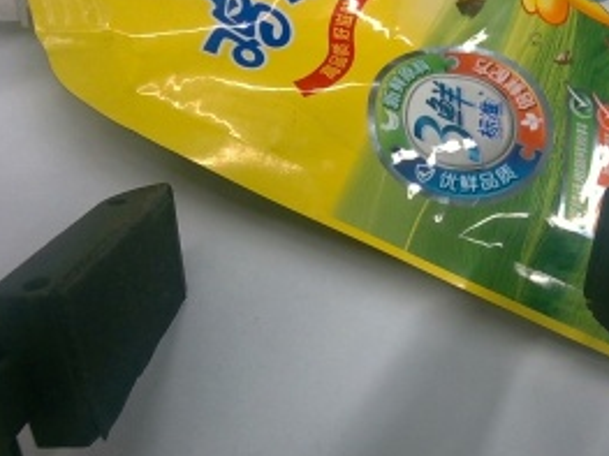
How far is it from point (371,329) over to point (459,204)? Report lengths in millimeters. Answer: Best guess: 32 millimeters.
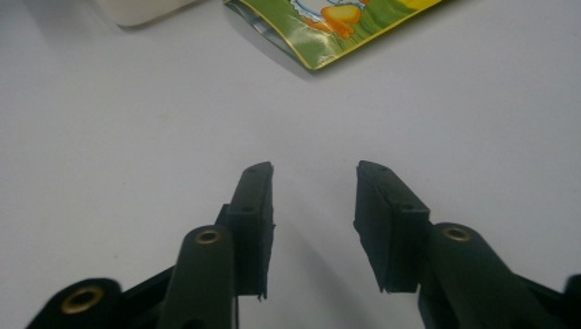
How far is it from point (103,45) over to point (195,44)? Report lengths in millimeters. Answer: Best guess: 80 millimeters.
